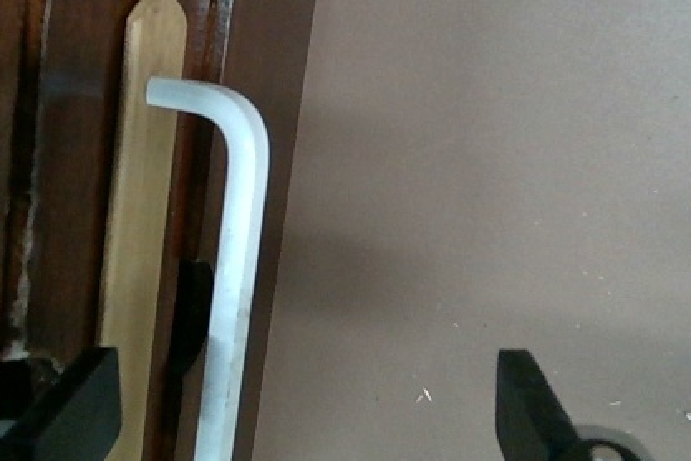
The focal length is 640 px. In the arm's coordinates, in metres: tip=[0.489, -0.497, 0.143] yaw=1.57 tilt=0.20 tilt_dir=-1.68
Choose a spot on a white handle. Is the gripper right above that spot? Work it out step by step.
White handle: at (207, 100)
Where the gripper would land: (389, 245)
Offset right in the image ≈ -0.023 m
Offset up in the image ≈ 0.073 m
Image right, in the arm's axes = (cos(yaw), sin(yaw)) = (cos(1.57), sin(1.57)) = (0.001, 1.000)
Image up, in the arm's axes = (-sin(yaw), cos(yaw)) = (-1.000, 0.001)
Move = offset right * image right + offset up * image up = -0.023 * (0.001, 1.000) + 0.073 * (-1.000, 0.001) = (-0.073, -0.023) m
Goal = tip + move = (0.489, -0.497) + (-0.073, -0.023) = (0.416, -0.520) m
Length of the move = sqrt((-0.073)^2 + (-0.023)^2) = 0.077 m
Lined up (within 0.02 m)? 0.077 >= 0.02, so no
